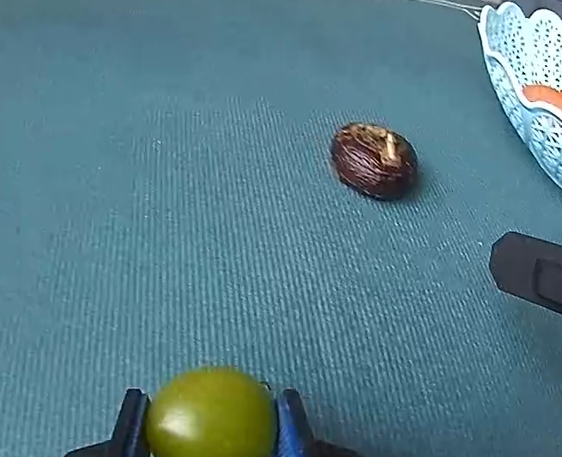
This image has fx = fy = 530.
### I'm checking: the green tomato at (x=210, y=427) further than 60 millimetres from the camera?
yep

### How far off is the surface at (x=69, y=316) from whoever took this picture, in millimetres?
approx. 161 millimetres

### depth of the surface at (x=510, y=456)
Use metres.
approx. 0.158 metres

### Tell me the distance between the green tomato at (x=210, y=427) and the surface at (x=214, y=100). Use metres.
approx. 0.198 metres

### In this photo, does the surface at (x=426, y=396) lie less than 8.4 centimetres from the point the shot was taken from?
nope

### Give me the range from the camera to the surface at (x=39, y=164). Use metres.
approx. 0.210 metres

